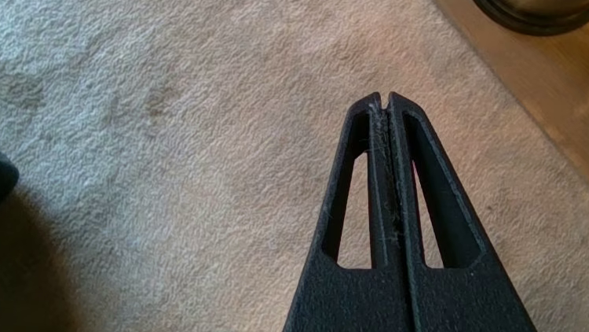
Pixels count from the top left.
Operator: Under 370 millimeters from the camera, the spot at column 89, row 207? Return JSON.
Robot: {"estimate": false}
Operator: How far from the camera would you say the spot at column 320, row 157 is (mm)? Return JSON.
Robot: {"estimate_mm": 681}
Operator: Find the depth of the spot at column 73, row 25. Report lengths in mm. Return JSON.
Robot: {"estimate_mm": 715}
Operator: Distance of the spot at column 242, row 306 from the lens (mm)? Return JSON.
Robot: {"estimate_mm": 674}
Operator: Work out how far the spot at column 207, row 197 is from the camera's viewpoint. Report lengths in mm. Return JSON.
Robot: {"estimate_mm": 686}
